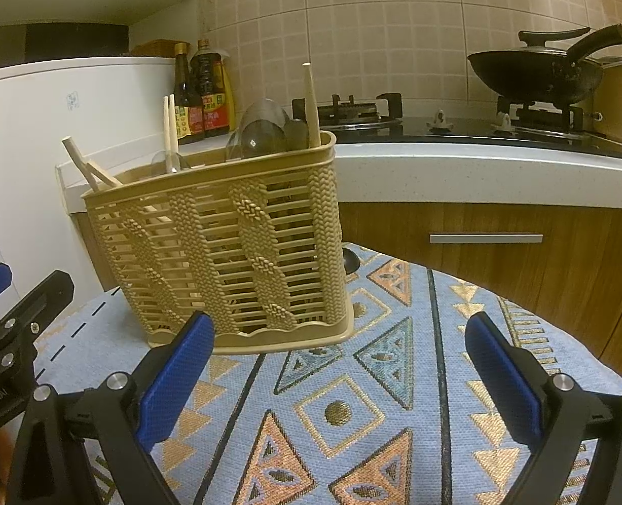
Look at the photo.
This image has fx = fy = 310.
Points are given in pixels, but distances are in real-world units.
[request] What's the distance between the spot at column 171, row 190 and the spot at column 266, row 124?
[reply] The straight-line distance between the spot at column 171, row 190 and the spot at column 266, row 124 is 6.9 cm.
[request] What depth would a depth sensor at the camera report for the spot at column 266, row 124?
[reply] The z-distance from the camera to the spot at column 266, row 124 is 16.2 cm.
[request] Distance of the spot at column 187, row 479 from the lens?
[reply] The camera's distance to the spot at column 187, row 479 comes out to 14.0 cm.
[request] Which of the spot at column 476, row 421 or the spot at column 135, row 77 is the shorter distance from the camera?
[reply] Looking at the spot at column 476, row 421 and the spot at column 135, row 77, the camera sits closer to the spot at column 476, row 421.
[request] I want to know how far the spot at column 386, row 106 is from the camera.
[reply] By my estimate, the spot at column 386, row 106 is 57.1 cm from the camera.
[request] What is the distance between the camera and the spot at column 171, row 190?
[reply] The camera's distance to the spot at column 171, row 190 comes out to 17.2 cm.
